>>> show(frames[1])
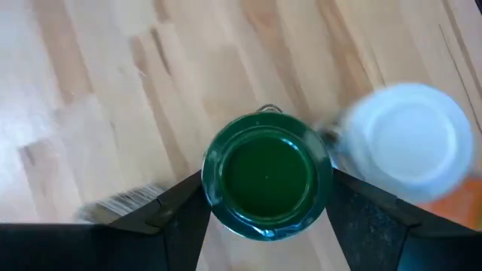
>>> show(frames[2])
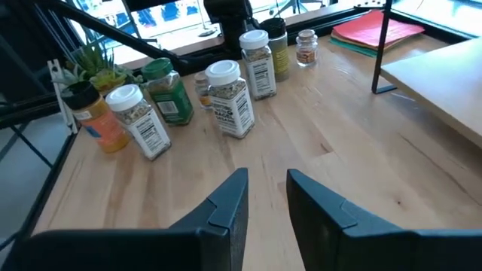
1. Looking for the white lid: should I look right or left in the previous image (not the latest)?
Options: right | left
right
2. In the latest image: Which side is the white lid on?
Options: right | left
left
